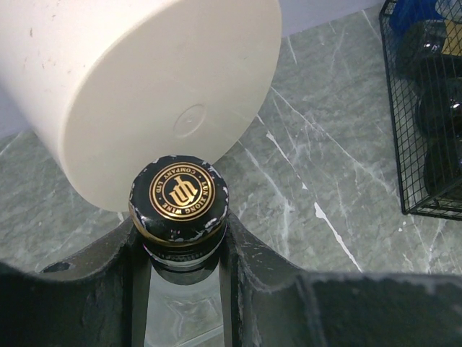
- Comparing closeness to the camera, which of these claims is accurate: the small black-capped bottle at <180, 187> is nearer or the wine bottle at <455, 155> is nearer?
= the small black-capped bottle is nearer
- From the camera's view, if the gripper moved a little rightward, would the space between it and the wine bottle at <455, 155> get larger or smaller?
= smaller
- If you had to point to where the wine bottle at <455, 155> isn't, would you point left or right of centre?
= left
